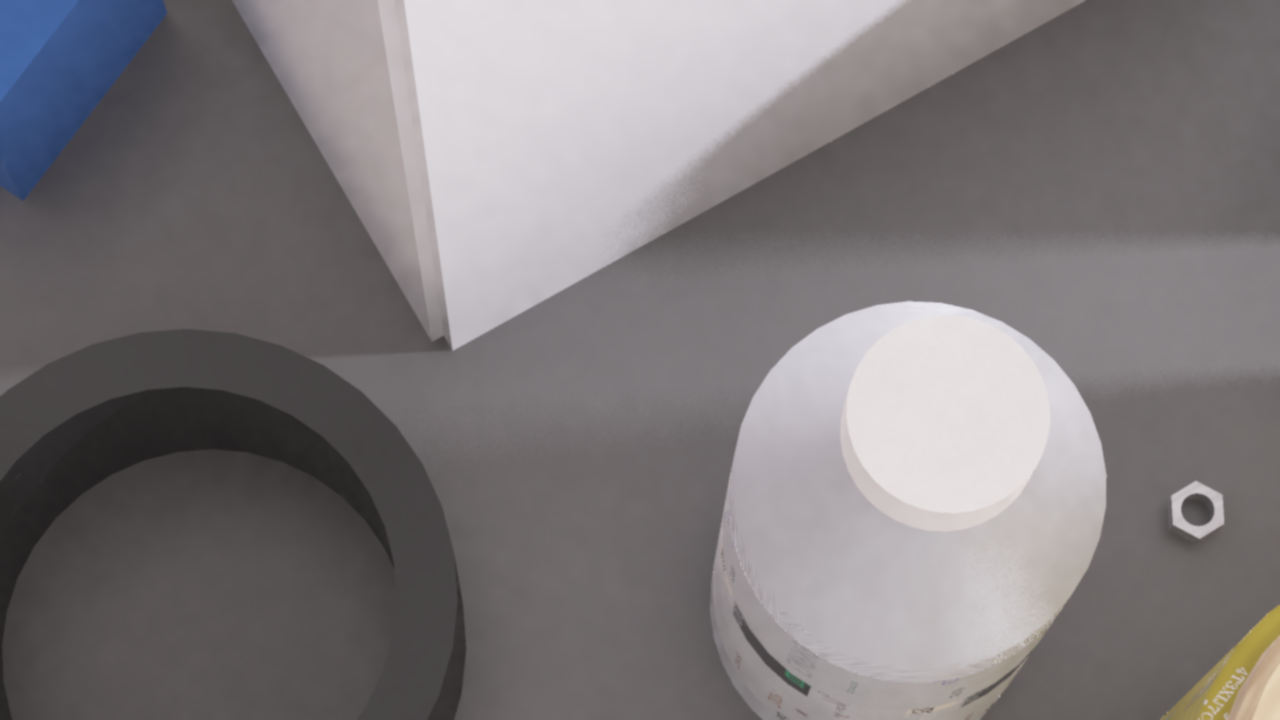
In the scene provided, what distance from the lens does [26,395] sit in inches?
24.44

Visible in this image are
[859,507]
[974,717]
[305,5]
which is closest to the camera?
[859,507]

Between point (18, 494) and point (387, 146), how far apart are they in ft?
0.353

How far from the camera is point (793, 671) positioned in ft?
1.949

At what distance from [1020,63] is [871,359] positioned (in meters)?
0.184

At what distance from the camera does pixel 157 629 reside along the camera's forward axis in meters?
0.659

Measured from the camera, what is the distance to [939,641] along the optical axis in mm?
550

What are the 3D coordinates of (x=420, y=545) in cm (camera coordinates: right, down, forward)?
(-3.8, 3.2, 61.5)

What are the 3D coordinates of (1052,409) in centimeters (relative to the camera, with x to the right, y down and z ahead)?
(6.4, 0.8, 55.0)

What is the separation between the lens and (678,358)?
0.674 meters

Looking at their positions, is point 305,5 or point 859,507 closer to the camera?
point 859,507

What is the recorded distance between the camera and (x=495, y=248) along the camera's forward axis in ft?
2.056

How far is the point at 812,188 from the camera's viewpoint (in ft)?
2.242

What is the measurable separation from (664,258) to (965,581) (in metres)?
0.155

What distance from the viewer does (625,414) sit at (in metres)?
0.671

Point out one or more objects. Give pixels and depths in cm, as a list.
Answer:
- bottle (902,518): 52.4 cm

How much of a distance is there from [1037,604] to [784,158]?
0.151 metres

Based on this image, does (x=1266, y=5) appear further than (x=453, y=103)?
Yes
